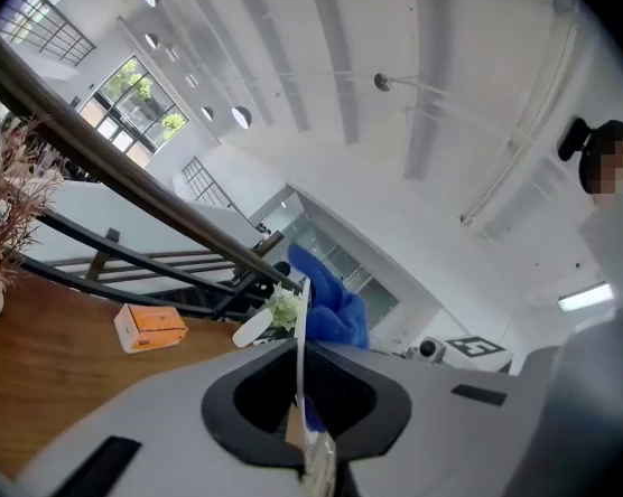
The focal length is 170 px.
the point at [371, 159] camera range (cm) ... 310
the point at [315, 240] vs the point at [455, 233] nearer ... point at [455, 233]
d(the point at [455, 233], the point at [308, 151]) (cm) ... 333
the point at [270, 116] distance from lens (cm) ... 428
